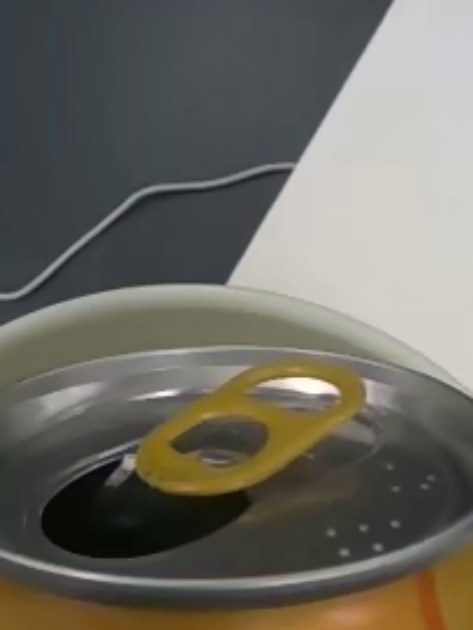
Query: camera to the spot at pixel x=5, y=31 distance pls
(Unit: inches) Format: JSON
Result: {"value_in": 57.0}
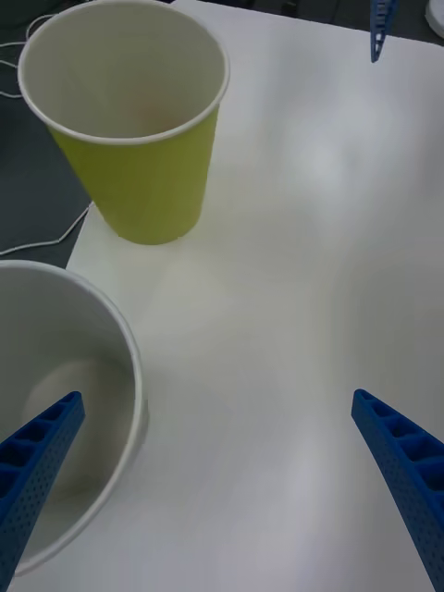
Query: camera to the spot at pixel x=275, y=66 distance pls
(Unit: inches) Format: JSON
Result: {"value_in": 28.5}
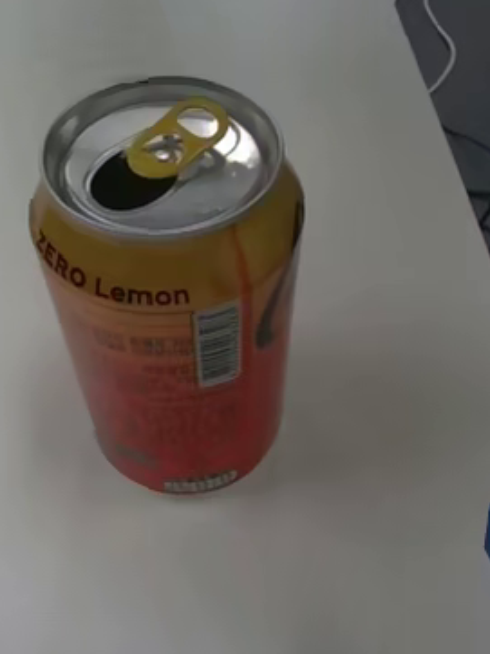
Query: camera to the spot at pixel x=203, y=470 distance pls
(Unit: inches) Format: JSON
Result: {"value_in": 8.6}
